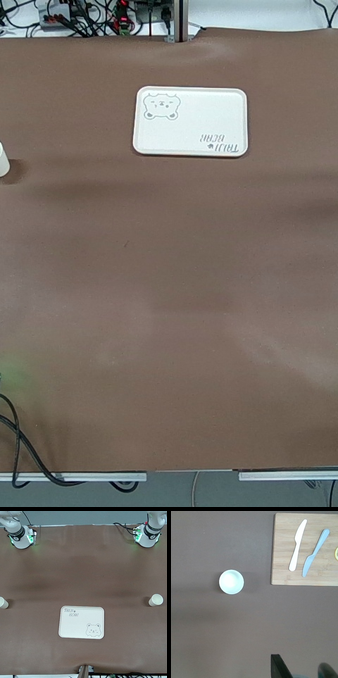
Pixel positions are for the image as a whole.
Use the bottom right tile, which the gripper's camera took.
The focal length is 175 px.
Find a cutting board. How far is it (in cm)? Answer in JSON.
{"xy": [329, 571], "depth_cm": 60.8}
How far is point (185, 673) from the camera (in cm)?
68.1
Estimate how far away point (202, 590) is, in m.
0.627
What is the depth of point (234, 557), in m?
0.609
